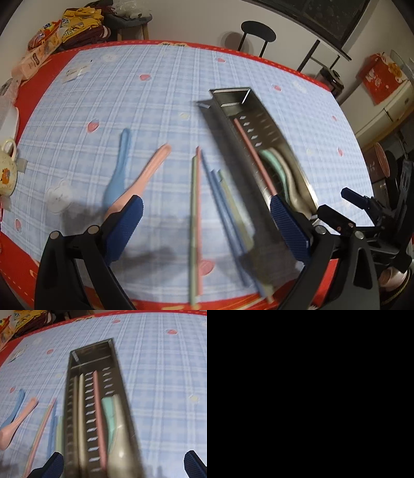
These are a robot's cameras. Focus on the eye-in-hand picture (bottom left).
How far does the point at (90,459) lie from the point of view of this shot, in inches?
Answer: approximately 7.9 inches
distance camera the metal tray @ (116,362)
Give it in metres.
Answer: approximately 0.245 metres
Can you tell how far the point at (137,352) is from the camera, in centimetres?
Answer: approximately 31.2 centimetres
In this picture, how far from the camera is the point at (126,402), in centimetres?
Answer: approximately 19.2 centimetres
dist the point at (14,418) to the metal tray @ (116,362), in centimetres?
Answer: approximately 26.7 centimetres
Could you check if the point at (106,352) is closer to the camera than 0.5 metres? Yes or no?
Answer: yes
